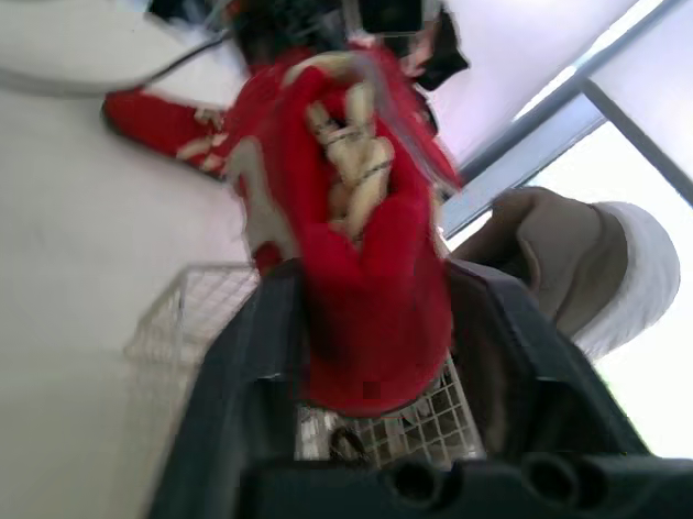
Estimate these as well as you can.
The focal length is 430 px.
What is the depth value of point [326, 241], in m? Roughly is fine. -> 0.09 m from the camera.
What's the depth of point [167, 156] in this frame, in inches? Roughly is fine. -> Roughly 18 in.
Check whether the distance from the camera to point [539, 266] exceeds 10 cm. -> yep
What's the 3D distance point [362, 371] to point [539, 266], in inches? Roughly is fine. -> I get 6 in.
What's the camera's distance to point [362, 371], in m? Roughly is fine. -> Roughly 0.10 m.
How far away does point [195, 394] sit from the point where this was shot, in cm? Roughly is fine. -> 7 cm from the camera.
